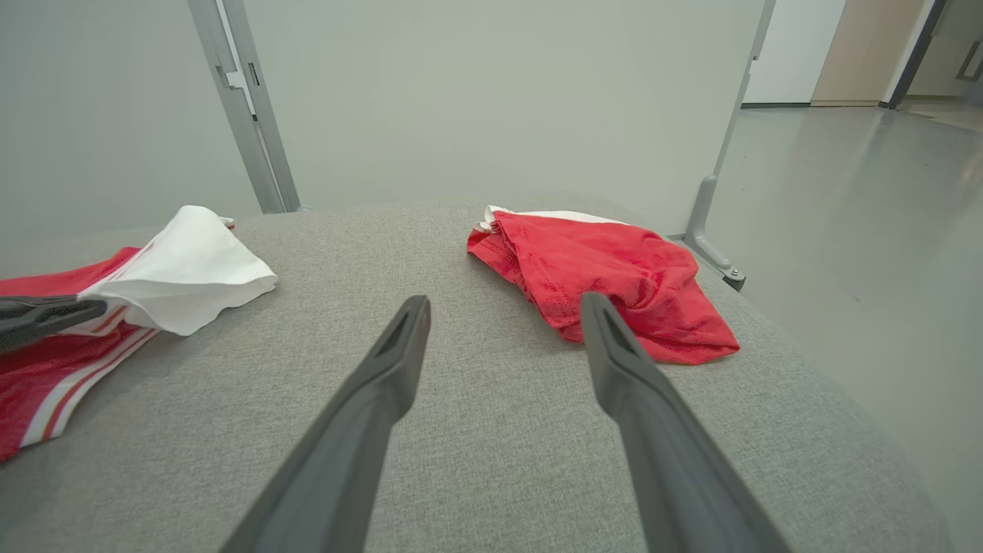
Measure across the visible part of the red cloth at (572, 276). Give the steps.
Real size ≈ 18.0 cm
Edge pixels: (476, 255), (714, 308)
Size in the image = √((714 - 476)² + (308 - 255)²) = 244 px
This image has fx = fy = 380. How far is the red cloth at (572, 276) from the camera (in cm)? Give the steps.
Depth = focal length × real size / size in the image = 380 × 18.0 / 244 = 28.0 cm
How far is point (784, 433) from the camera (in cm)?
21.7
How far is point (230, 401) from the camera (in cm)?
21.9
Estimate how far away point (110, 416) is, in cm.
20.7
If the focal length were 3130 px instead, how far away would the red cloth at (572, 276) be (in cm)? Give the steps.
Depth = focal length × real size / size in the image = 3130 × 18.0 / 244 = 230.9 cm
